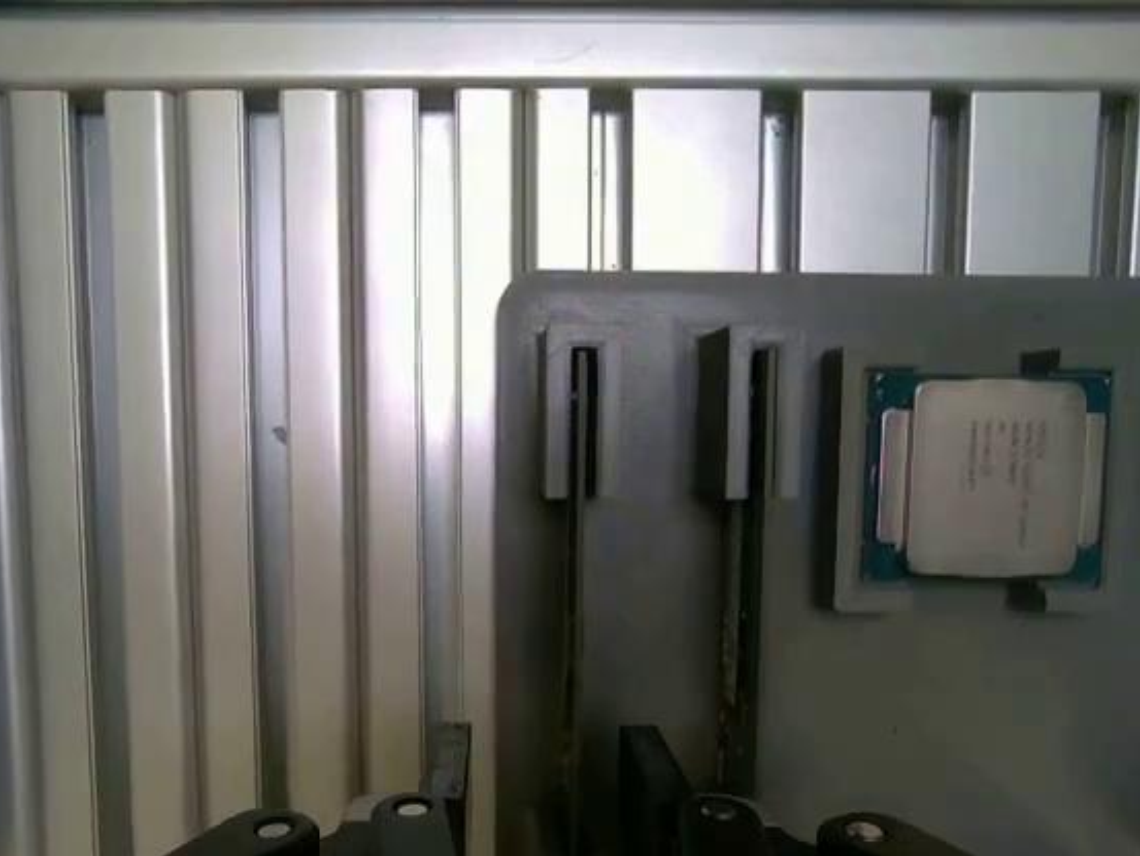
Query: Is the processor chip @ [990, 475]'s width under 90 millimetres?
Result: yes
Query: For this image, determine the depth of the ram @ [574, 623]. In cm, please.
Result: 18 centimetres from the camera.
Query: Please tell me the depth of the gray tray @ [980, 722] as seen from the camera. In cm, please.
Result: About 19 centimetres from the camera.
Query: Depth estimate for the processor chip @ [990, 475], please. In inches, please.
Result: Maybe 7 inches.
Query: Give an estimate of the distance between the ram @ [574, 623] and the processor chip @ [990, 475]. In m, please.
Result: It's about 0.09 metres.
